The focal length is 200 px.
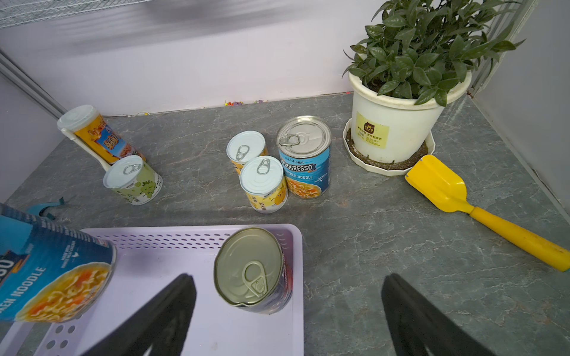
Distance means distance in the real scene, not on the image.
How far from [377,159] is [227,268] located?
1.018ft

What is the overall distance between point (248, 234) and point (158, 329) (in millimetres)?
155

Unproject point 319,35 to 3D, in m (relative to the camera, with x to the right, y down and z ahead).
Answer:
(0.074, -0.284, 0.443)

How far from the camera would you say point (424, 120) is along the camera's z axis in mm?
291

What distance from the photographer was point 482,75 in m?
0.471

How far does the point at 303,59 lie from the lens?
1.574 feet

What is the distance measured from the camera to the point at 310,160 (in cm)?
28.3

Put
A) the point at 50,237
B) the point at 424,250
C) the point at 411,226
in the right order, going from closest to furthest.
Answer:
the point at 50,237, the point at 424,250, the point at 411,226

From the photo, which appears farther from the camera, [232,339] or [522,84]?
[522,84]

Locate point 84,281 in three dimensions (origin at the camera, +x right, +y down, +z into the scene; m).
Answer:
(-0.202, 0.101, 0.199)

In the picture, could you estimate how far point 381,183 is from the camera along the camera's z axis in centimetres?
36.1

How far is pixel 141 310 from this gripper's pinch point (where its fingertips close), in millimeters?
58

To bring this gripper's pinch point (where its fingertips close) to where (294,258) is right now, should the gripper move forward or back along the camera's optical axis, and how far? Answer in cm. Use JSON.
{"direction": "forward", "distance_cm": 13.6}

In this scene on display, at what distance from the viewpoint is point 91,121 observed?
1.196 feet

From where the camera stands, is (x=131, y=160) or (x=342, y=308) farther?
(x=131, y=160)

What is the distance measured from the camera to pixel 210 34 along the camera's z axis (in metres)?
0.454

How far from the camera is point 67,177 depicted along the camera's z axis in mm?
495

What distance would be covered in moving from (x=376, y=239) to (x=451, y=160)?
21.0cm

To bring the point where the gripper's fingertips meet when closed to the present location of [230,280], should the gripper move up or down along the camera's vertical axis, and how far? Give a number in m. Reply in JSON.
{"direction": "down", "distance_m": 0.050}

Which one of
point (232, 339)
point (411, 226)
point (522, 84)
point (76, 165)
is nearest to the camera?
point (232, 339)

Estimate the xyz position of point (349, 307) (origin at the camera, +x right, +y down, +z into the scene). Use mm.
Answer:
(84, 166, 265)

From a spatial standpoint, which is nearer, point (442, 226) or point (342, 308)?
point (342, 308)

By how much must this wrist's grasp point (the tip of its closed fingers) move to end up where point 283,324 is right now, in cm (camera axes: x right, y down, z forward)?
(-0.5, 13.5, 16.7)

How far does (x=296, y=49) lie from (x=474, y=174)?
1.393ft

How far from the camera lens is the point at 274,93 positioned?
55.0 centimetres

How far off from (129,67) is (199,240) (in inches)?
19.82

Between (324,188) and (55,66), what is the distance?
2.509 ft
